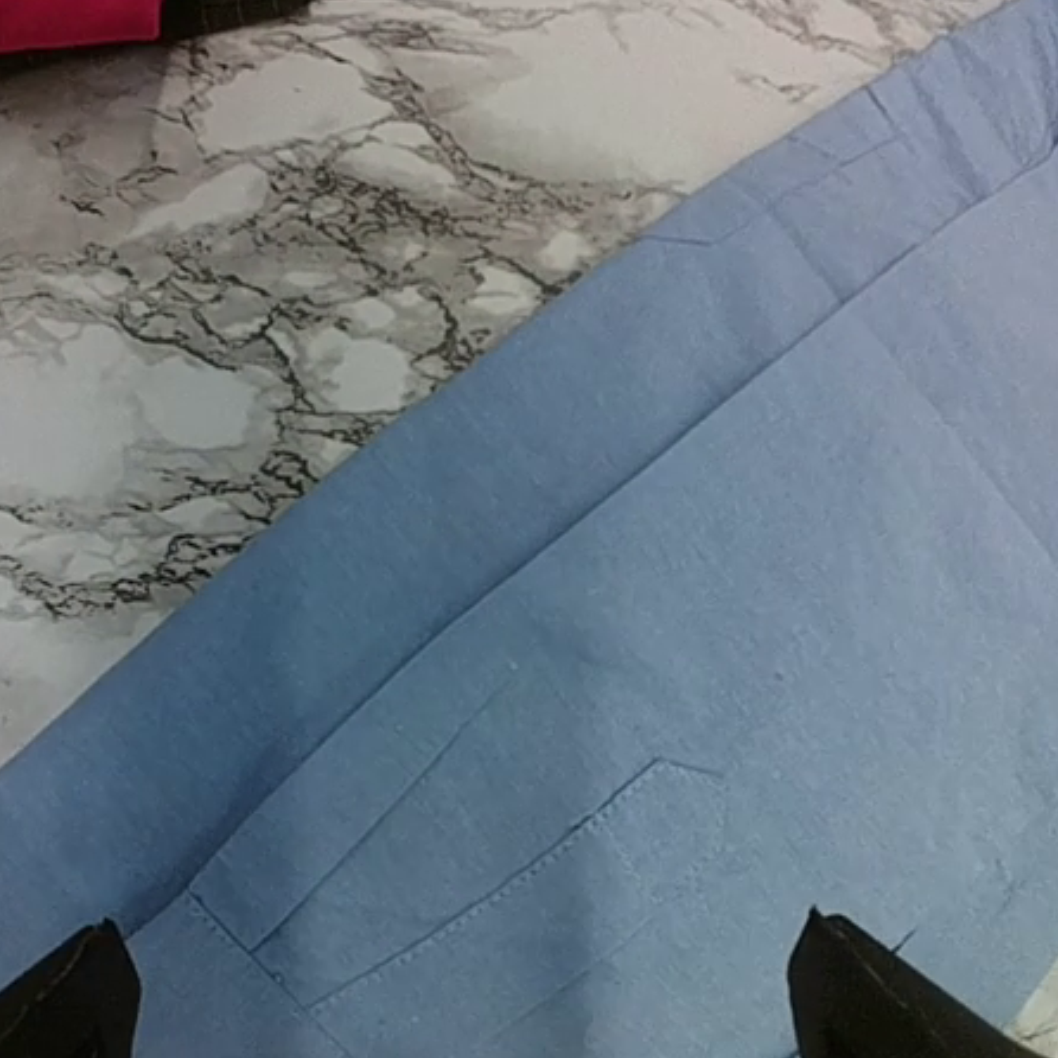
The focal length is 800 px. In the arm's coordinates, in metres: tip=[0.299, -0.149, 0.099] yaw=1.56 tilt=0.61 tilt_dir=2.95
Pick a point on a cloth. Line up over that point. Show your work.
Cloth: pixel (765, 596)
Going straight down, the gripper lands at: (420, 857)
Offset right in the image ≈ 0.093 m
Offset up in the image ≈ 0.061 m
Image right, in the arm's axes = (cos(yaw), sin(yaw)) = (cos(1.56), sin(1.56)) = (0.011, 1.000)
Image up, in the arm's axes = (-sin(yaw), cos(yaw)) = (-1.000, 0.011)
Move = offset right · image right + offset up · image up = 0.093 · (0.011, 1.000) + 0.061 · (-1.000, 0.011) = (-0.060, 0.094) m
Goal = tip + move = (0.299, -0.149) + (-0.060, 0.094) = (0.239, -0.055) m
Length of the move = √((-0.060)² + 0.094²) = 0.112 m
Lined up already (within 0.02 m)? 0.112 ≥ 0.02, so no
